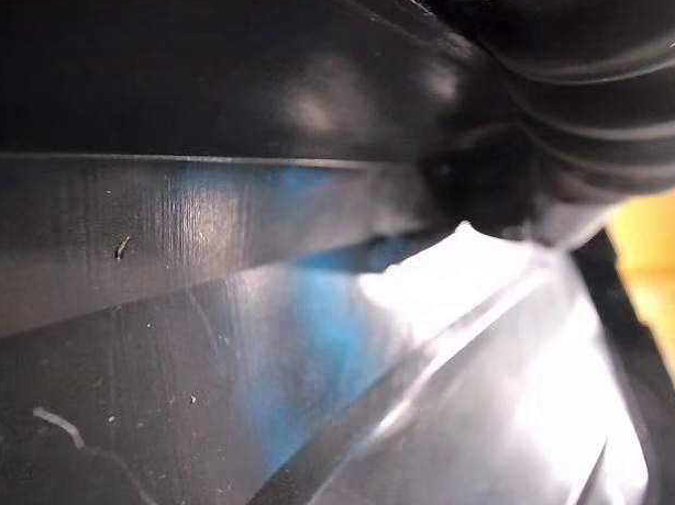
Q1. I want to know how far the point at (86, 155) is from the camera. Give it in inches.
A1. 2.5 in

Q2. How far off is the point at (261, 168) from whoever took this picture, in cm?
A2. 8.7 cm

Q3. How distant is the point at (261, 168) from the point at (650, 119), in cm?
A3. 7.7 cm

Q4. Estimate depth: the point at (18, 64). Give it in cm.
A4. 4.6 cm

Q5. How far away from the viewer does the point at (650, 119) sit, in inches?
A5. 2.1 in

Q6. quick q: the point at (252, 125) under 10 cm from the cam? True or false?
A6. True

